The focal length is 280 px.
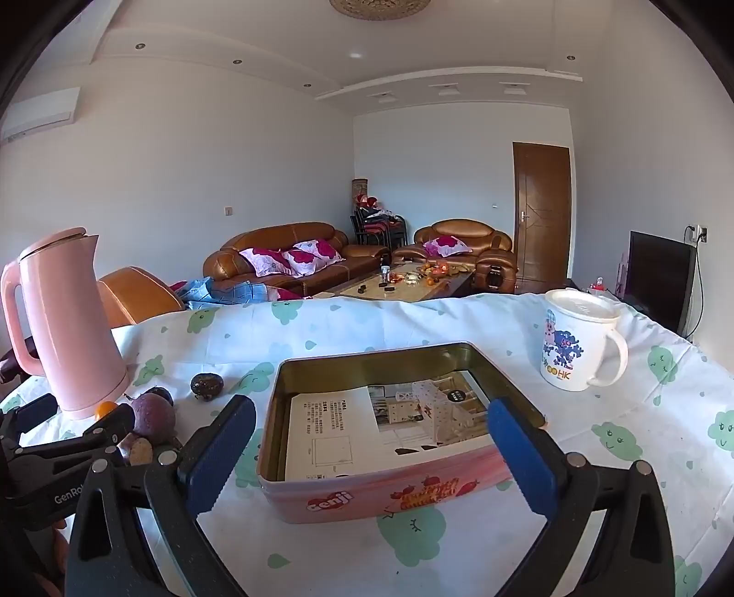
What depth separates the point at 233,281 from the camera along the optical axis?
2.101 m

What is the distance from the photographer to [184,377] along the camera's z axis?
1.016 ft

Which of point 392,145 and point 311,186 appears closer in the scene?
point 311,186

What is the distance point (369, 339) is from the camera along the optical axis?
13.77 inches

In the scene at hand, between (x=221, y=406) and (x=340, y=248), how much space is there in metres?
3.471

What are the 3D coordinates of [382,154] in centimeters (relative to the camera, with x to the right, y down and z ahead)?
(20.1, -268.6, 411.9)

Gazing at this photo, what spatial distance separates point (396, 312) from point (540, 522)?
0.295 metres

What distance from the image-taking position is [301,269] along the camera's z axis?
2557 millimetres

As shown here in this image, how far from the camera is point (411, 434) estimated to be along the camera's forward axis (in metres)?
0.229

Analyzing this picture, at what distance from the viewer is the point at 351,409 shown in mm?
265

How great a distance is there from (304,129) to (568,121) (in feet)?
12.984

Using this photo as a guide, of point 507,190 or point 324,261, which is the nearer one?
point 324,261

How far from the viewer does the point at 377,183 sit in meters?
4.323

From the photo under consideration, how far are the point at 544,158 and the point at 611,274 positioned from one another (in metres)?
2.176

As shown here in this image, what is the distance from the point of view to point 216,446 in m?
0.068

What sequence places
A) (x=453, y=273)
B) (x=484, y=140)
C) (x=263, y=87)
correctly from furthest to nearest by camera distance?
(x=484, y=140), (x=263, y=87), (x=453, y=273)

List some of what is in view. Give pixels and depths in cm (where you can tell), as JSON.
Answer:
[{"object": "white lidded mug", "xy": [578, 342], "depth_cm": 23.6}, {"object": "printed leaflet", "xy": [367, 427], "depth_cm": 24.0}, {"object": "pink tin", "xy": [390, 494], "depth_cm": 14.7}, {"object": "cloud-print tablecloth", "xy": [596, 459]}]

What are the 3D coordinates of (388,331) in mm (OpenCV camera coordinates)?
(23, 19, 352)
